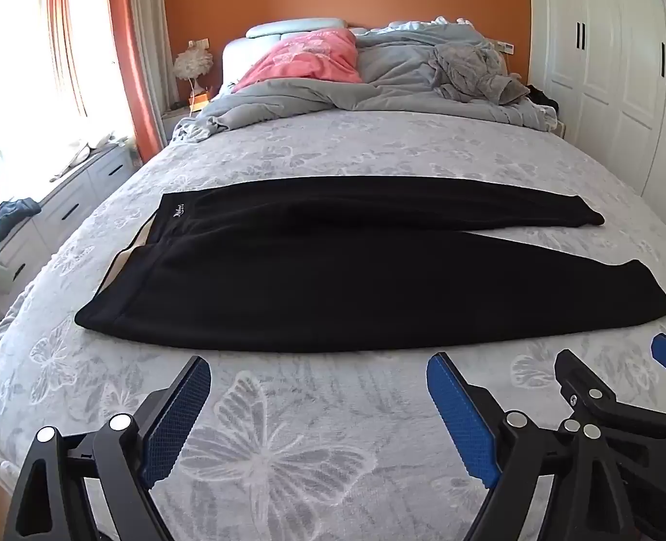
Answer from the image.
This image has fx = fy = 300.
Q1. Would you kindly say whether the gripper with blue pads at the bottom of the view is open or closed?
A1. The gripper is open.

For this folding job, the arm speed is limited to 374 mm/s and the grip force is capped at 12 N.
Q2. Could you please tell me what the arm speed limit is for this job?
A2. The arm speed limit is 374 mm/s.

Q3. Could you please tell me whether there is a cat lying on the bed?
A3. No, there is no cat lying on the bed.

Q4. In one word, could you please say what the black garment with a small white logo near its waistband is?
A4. Pants

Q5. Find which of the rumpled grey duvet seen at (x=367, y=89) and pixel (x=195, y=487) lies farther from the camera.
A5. The rumpled grey duvet seen at (x=367, y=89)

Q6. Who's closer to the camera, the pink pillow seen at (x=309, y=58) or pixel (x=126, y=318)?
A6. Pixel (x=126, y=318)

